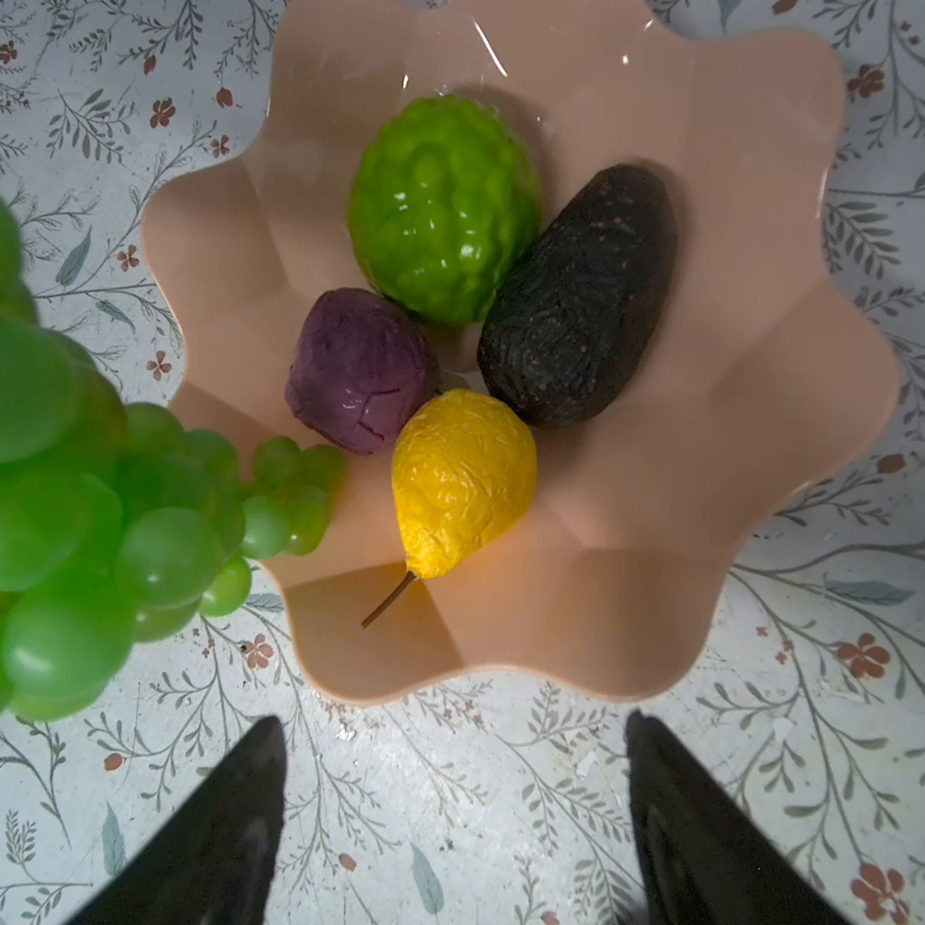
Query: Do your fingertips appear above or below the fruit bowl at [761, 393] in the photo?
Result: Below
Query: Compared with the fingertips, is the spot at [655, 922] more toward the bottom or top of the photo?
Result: Bottom
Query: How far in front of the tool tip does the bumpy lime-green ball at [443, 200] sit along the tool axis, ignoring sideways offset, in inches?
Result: 4.7
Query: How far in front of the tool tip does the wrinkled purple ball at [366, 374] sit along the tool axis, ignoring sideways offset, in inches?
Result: 4.3
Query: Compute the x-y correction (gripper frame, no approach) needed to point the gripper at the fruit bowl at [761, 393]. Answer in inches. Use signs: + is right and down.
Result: 3.9, -1.1
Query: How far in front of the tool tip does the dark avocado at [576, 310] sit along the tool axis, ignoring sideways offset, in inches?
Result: 4.2
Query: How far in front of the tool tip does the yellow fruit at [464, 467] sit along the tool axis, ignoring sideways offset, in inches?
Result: 3.3
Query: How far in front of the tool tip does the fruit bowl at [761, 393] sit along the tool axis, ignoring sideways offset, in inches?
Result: 3.8
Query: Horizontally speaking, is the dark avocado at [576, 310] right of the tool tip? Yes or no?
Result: Yes
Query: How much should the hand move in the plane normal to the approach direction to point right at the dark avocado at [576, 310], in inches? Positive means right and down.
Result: 1.5, -2.0
